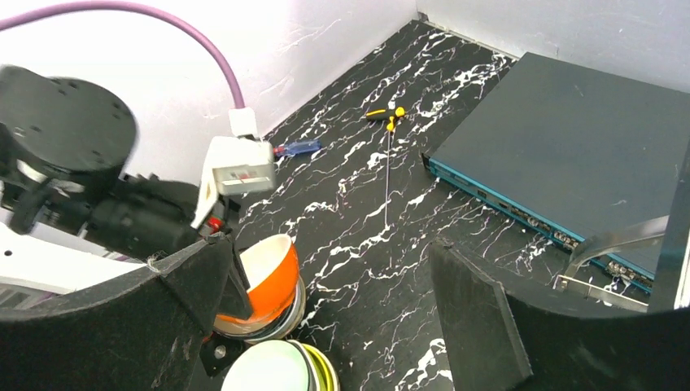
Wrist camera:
From the flat dark-teal box near (x=562, y=147), how far is the pale green bowl near (x=264, y=371)?
A: 20.3 inches
B: 10.2 inches
C: 14.4 inches
D: 28.7 inches
Answer: A
Check whether the pale green bowl near (x=264, y=371) lies at a greater depth than the flat dark-teal box near (x=562, y=147).
A: No
B: Yes
Answer: A
What's the distance to the yellow-handled screwdriver near (x=386, y=118) from the camera position?
A: 28.1 inches
B: 9.9 inches
C: 16.7 inches
D: 47.4 inches
Answer: A
What depth would a depth sensor at the camera report for the spot at (x=108, y=216)?
A: 18.1 inches
B: 34.1 inches
C: 9.6 inches
D: 64.1 inches
Answer: C
Looking at this photo, what's the depth of the spot at (x=320, y=130)?
A: 30.0 inches
B: 65.6 inches
Answer: A
Verify: the spot at (x=281, y=30) has smaller depth from the camera than the spot at (x=550, y=259).
A: Yes
B: No
Answer: B
